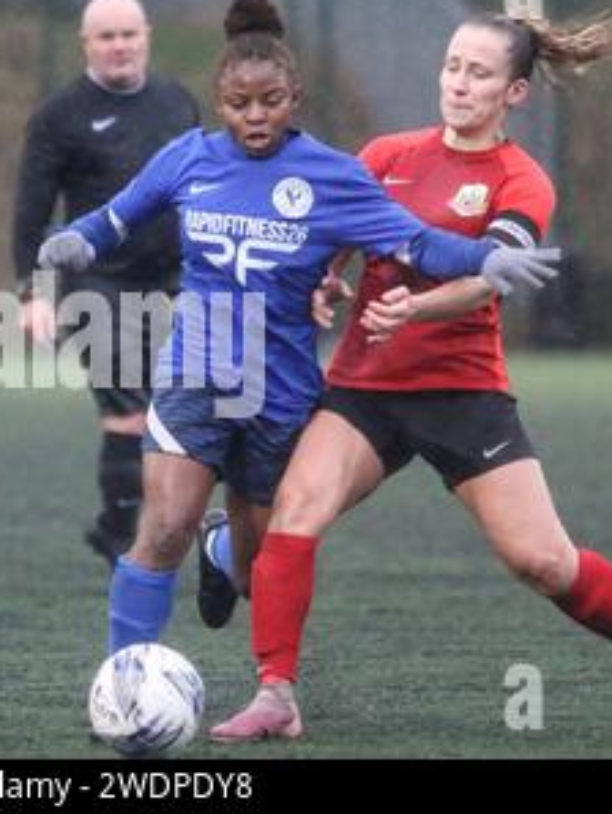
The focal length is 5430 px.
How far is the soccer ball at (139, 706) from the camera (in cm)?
1211.7
